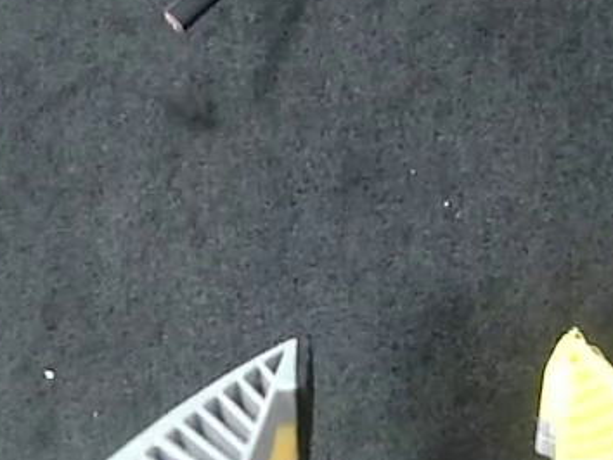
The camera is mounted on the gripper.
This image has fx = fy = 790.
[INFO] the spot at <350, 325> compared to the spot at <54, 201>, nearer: spot at <350, 325>
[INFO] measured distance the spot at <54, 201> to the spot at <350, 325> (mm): 76
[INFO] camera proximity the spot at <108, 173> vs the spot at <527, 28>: spot at <527, 28>
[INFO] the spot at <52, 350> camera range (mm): 175
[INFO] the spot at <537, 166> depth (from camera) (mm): 149
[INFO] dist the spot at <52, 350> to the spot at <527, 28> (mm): 121
